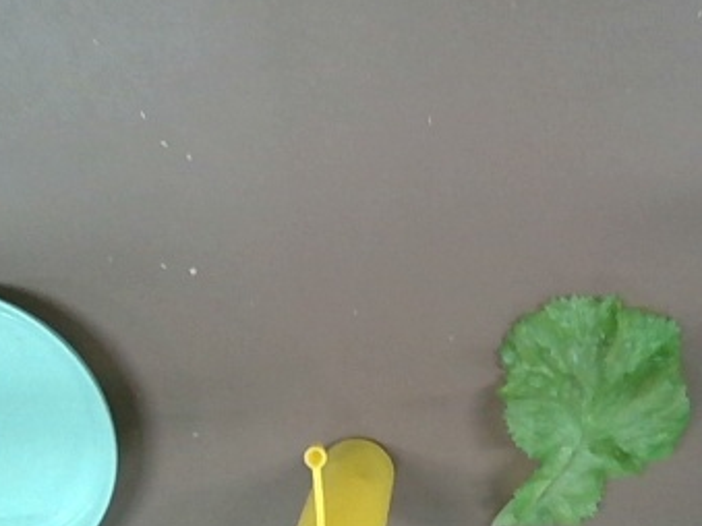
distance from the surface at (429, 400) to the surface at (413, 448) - 3.4 centimetres
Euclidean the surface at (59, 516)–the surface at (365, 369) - 22.4 centimetres
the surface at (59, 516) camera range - 53.7 centimetres
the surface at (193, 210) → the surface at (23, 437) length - 18.9 centimetres
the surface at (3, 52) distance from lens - 48.6 centimetres
